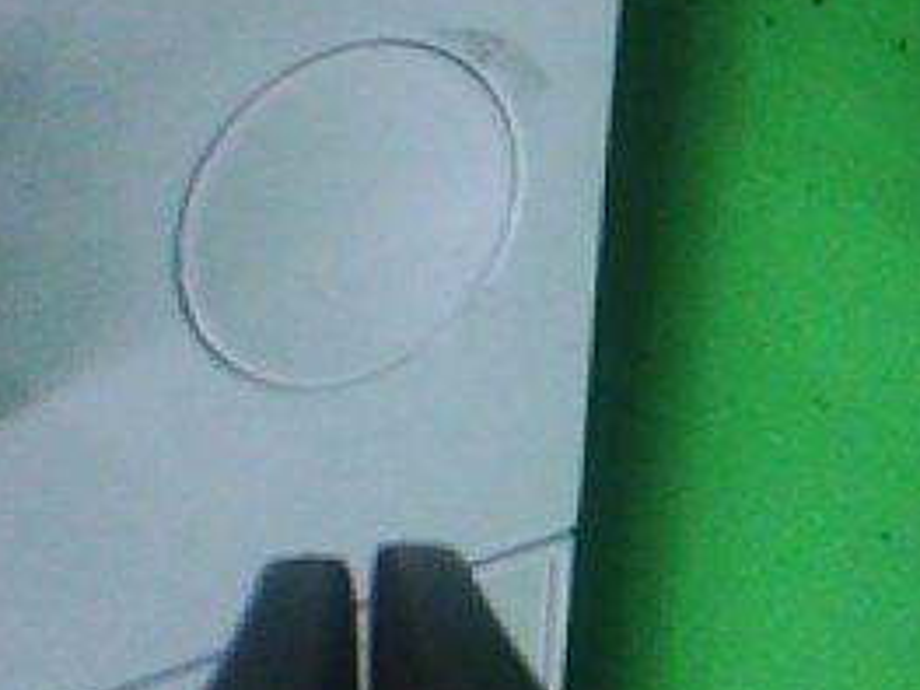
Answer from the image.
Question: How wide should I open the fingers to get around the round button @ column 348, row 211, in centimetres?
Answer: 3.3 cm.

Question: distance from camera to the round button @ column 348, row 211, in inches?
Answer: 6.0 in.

